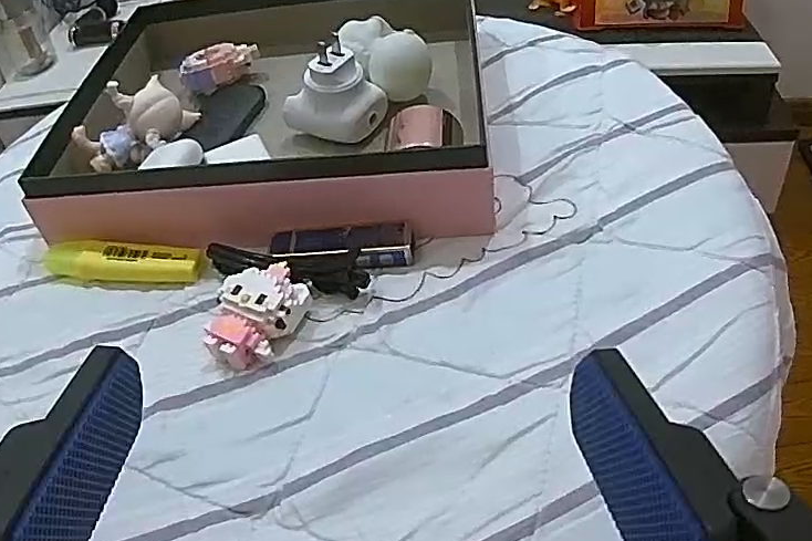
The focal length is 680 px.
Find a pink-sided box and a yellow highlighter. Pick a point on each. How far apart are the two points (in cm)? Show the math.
Pink-sided box: at (312, 185), depth ≈ 36.3 cm
Yellow highlighter: at (85, 260), depth ≈ 38.7 cm
Gap in the image plane ≈ 14.6 cm
Depth gap = 38.7 - 36.3 = 2.4 cm
Distance = √(gap in the image plane² + depth gap²) = √(14.6² + 2.4²) = 14.8 cm
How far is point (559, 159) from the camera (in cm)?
40.6
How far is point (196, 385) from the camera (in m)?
0.321
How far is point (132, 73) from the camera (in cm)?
54.6
